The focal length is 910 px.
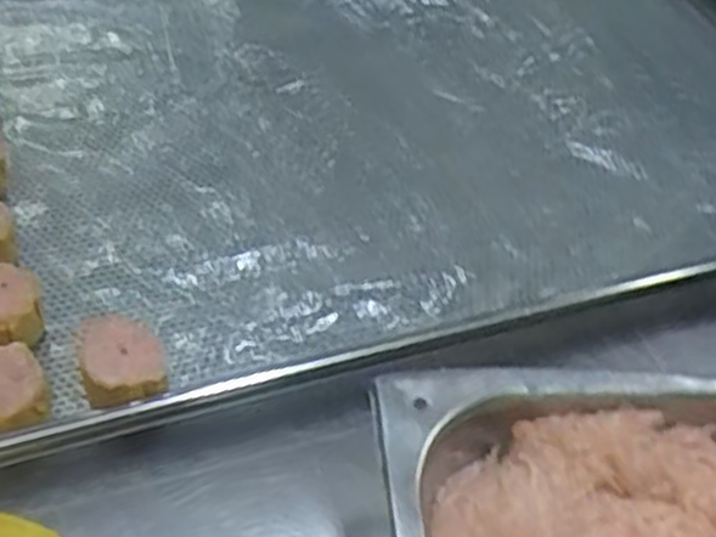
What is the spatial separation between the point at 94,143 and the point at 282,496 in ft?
0.817

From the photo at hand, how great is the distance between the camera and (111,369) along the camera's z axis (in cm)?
38.0

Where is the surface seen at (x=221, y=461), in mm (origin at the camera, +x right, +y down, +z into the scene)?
(-61, 86, 404)

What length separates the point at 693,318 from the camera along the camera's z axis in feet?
1.629

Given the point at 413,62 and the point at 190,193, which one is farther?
the point at 413,62

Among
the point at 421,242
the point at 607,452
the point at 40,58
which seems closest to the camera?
the point at 607,452

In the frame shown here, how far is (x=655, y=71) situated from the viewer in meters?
0.650

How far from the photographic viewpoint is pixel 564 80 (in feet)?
2.040

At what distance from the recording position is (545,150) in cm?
56.8

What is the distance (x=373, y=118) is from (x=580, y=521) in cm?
31.5

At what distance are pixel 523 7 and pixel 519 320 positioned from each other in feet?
1.044

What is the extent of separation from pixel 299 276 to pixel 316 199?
0.221 ft

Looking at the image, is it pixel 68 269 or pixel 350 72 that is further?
pixel 350 72

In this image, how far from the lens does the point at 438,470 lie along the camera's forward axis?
363 mm

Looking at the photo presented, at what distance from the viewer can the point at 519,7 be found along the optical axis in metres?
0.668

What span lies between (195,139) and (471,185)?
16.7 cm

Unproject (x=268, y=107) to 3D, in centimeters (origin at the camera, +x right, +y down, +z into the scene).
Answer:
(-5.7, -10.2, 57.1)

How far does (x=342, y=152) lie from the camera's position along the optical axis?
545mm

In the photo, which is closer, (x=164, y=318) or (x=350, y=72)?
(x=164, y=318)

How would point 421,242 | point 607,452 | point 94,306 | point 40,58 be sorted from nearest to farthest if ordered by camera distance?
point 607,452 < point 94,306 < point 421,242 < point 40,58

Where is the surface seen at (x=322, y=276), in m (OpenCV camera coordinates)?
(-0.018, 0.004, 0.459)

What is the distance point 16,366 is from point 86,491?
0.063 m

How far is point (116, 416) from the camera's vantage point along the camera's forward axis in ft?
1.233
